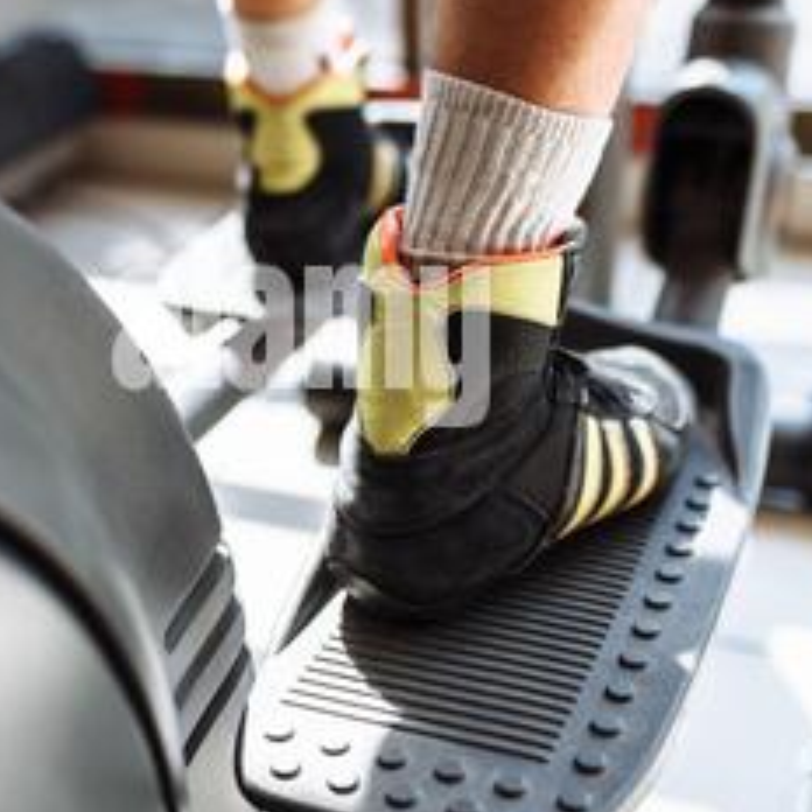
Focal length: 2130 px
**Question:** How wide is the white ribbed sock near (495, 173), so I know how far to open the claw?
**Answer:** approx. 93 mm

